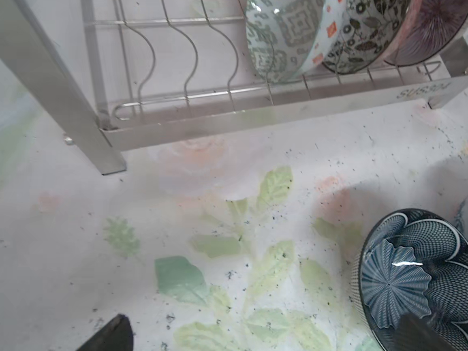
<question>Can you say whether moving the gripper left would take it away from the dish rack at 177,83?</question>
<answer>no</answer>
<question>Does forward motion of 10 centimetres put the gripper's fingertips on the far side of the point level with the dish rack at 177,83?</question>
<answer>no</answer>
